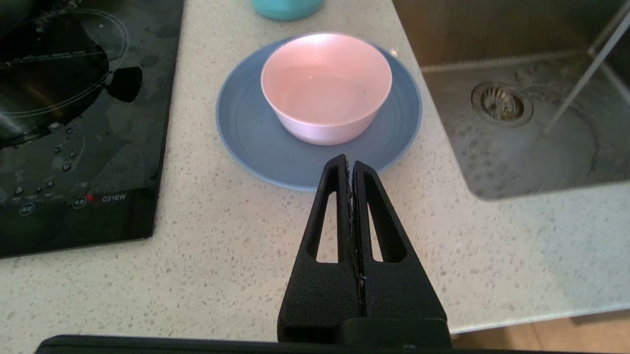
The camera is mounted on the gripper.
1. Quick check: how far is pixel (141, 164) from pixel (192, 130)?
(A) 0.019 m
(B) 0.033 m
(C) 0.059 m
(C) 0.059 m
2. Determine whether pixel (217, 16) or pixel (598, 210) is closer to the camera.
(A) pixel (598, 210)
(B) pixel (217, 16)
(A) pixel (598, 210)
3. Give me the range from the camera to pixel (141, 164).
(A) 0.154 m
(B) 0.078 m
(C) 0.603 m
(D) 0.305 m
(D) 0.305 m
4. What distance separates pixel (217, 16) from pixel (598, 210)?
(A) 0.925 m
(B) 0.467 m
(B) 0.467 m
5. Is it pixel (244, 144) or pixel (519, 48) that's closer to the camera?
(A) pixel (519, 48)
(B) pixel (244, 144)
(B) pixel (244, 144)
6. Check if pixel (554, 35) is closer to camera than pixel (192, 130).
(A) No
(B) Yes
(A) No
